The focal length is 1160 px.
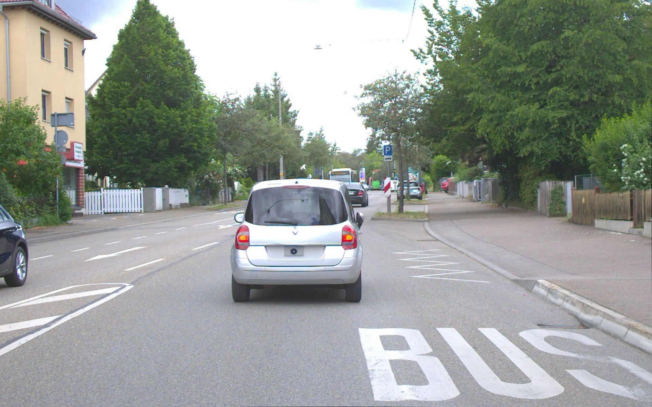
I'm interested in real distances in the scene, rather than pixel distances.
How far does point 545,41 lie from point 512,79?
211 centimetres

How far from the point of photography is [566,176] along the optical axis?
136 feet

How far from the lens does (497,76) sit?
4312 centimetres

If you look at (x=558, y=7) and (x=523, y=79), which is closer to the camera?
(x=558, y=7)

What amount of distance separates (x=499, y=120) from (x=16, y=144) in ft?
54.8

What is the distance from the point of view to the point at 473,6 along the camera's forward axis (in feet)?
157

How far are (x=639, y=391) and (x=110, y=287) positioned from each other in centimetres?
1044

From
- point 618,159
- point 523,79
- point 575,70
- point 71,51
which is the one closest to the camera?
point 618,159

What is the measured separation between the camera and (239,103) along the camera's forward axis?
7156 cm

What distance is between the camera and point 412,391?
8524mm

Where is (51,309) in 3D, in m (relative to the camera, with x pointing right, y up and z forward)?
(-3.37, -1.35, 14.38)

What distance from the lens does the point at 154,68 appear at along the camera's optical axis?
66594 millimetres

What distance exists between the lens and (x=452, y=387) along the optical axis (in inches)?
343

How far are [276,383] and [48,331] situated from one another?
402 cm

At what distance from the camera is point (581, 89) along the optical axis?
130ft

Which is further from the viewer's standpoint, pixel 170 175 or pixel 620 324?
pixel 170 175

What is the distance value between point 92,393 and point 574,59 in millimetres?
33521

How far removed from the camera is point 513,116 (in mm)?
41251

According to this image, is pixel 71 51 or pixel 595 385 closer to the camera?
pixel 595 385

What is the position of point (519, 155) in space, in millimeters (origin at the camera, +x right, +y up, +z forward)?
(7702, 1723, 45891)

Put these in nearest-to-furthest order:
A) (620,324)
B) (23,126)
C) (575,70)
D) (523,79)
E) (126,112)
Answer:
1. (620,324)
2. (23,126)
3. (575,70)
4. (523,79)
5. (126,112)

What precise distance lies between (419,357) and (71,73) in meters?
47.0

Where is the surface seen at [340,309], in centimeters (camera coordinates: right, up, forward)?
(20, -132, 1407)
